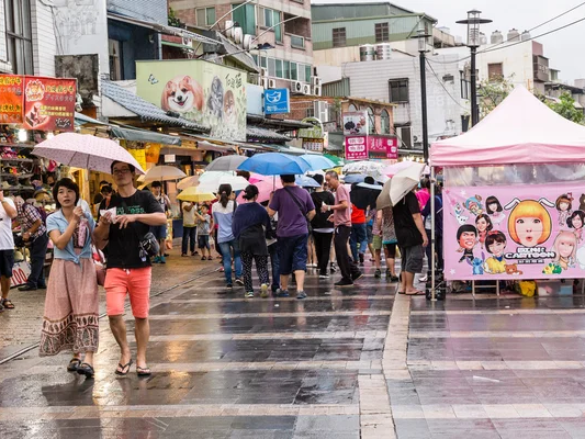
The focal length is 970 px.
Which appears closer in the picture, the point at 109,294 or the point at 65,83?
the point at 109,294

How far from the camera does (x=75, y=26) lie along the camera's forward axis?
71.2 ft

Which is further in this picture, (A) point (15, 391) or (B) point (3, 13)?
(B) point (3, 13)

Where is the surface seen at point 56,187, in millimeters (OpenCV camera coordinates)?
(-2108, -289, 8710)

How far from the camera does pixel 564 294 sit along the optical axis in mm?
13487

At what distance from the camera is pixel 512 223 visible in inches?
528

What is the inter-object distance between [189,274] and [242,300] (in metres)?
4.68

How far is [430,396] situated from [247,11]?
38.8 metres

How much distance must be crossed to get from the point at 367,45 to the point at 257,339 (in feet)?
163

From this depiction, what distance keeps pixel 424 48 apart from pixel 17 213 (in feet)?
56.2

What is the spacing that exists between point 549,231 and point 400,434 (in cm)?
754

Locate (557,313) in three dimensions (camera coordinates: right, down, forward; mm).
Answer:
(3213, 1140, 11760)

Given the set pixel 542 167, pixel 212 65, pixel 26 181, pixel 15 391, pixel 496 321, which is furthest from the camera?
pixel 212 65

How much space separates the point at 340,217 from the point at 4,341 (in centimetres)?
658

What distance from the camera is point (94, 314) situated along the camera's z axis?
878cm

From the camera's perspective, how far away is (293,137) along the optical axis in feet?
129

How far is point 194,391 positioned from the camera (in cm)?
802

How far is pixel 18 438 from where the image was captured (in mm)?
6774

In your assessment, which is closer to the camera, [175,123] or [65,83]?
[65,83]

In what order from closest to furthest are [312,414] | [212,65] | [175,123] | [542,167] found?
[312,414], [542,167], [175,123], [212,65]

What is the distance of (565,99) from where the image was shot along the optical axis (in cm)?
6406

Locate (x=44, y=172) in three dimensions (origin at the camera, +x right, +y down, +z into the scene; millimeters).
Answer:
(-4475, -842, 17596)

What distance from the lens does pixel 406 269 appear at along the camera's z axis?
14.0m
